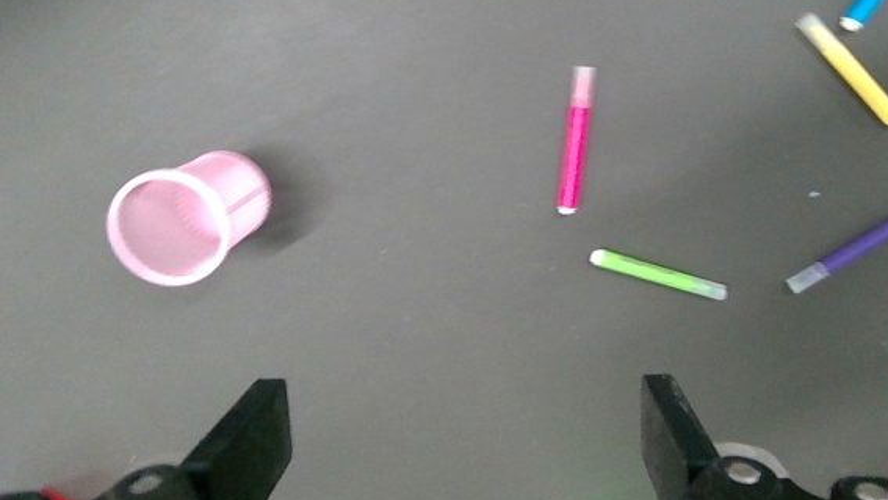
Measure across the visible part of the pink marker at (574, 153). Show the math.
Real size ≈ 13.3 cm
Opposite edges: (567, 214), (585, 66)
Size in pixels = √((585 − 567)² + (214 − 66)²) = 149 px
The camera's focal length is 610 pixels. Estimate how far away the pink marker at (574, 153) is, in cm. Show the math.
Distance from the camera = focal length × real size ÷ size in pixels = 610 × 13.3 ÷ 149 = 54.4 cm
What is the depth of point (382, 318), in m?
0.586
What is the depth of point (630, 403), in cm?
61.3
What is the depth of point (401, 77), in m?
0.532
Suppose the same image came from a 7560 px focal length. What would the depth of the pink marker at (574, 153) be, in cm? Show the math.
Distance from the camera = focal length × real size ÷ size in pixels = 7560 × 13.3 ÷ 149 = 674.8 cm
